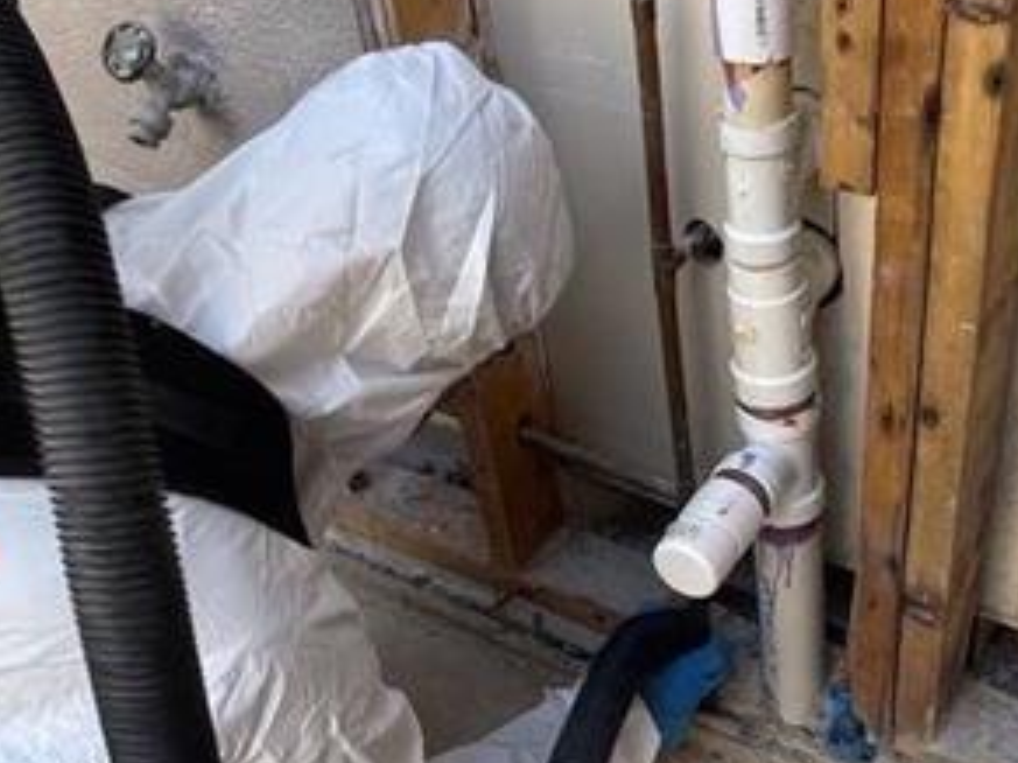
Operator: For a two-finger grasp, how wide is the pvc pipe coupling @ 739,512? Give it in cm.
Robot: I'd estimate 5.4 centimeters.
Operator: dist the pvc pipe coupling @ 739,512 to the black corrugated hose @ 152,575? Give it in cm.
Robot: Straight line: 46.6 centimeters.
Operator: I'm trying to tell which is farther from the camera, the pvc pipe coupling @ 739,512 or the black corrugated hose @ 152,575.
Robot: My answer is the pvc pipe coupling.
